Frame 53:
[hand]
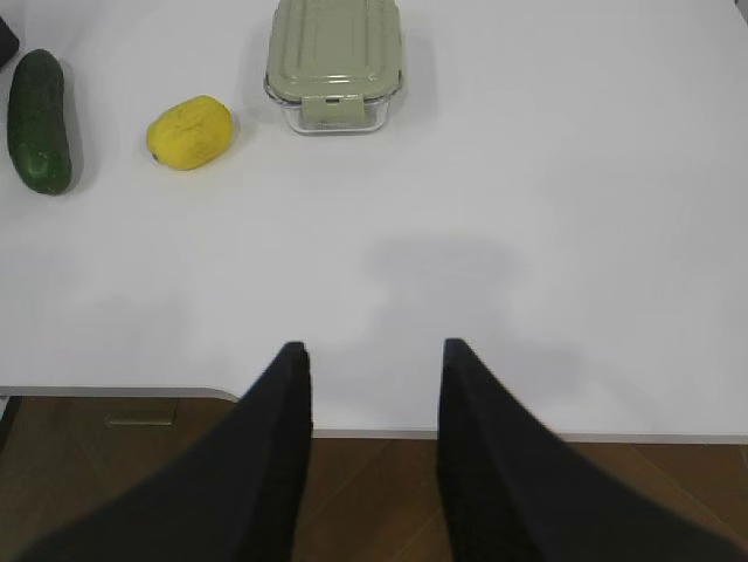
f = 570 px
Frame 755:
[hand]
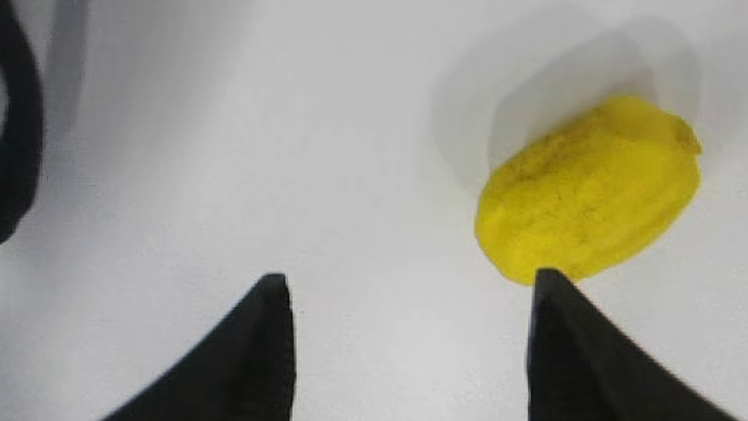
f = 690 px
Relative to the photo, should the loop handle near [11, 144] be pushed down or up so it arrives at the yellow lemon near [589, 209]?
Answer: down
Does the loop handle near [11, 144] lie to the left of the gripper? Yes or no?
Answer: Yes
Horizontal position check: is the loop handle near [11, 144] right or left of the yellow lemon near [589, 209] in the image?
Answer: left
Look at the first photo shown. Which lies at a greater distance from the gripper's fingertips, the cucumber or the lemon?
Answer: cucumber
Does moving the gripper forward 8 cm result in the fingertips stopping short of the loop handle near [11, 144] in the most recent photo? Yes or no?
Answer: Yes
